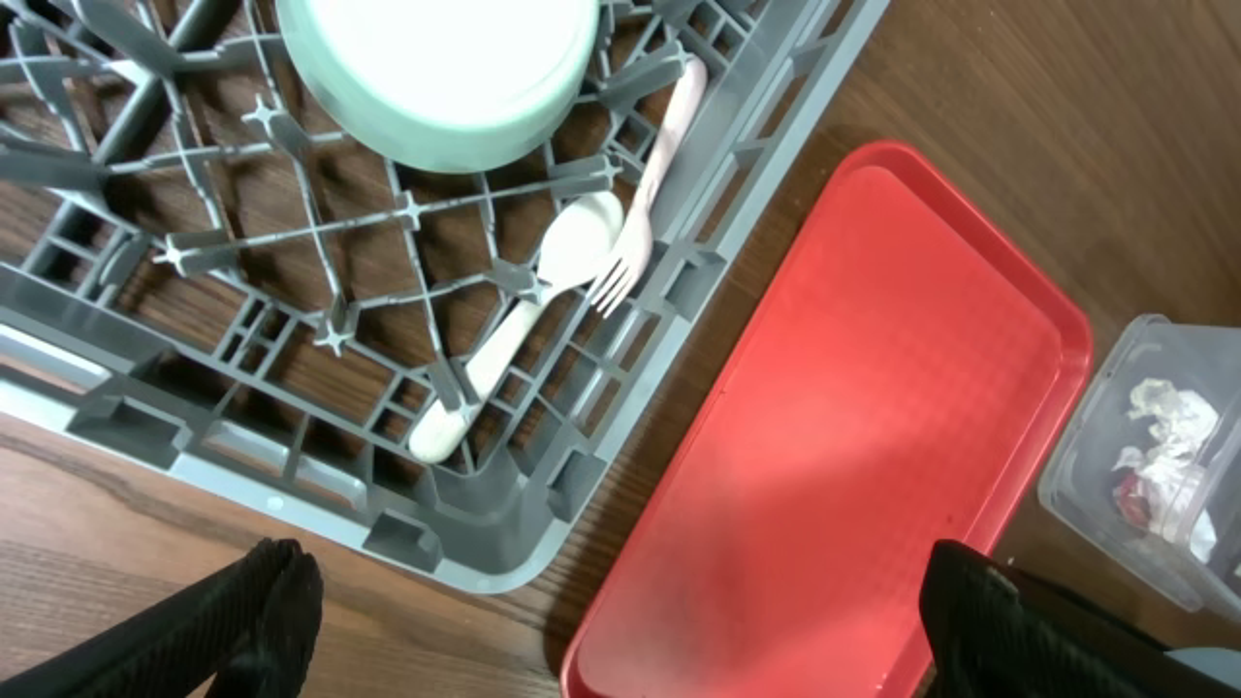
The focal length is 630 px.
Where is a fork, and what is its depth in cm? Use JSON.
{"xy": [623, 268], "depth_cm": 28.3}
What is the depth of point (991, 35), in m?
0.41
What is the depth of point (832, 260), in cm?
39.7
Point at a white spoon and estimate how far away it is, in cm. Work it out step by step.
Position in the image: (578, 239)
Endpoints: (429, 462), (610, 194)
Apparent span = sqrt((610 - 429)^2 + (462 - 194)^2) = 323 px
Actual span: about 15.8 cm
Distance from the camera = focal length * actual span / apparent span = 630 * 15.8 / 323 = 30.8 cm
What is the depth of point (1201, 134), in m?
0.50
